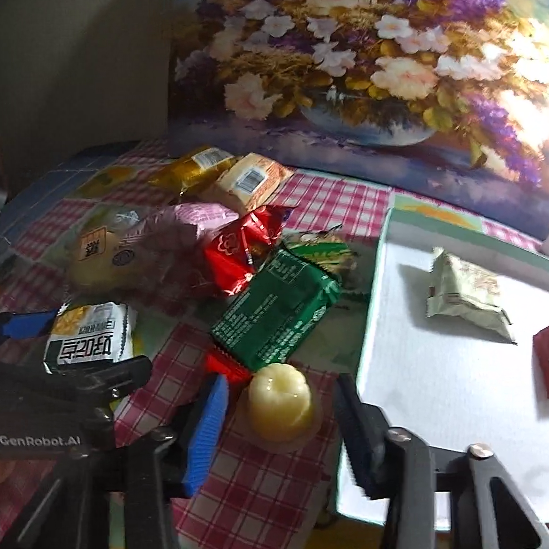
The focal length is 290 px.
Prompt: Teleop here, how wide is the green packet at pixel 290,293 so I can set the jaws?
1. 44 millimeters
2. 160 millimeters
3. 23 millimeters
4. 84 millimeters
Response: 1.

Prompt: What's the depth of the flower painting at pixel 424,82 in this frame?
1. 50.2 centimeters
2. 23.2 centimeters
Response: 2.

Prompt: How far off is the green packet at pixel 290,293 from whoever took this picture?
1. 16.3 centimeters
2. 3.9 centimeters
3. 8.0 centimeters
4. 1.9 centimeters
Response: 1.

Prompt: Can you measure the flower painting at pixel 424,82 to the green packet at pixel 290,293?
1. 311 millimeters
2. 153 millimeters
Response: 1.

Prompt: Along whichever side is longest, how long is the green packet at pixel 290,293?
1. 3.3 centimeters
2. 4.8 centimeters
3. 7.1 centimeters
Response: 3.

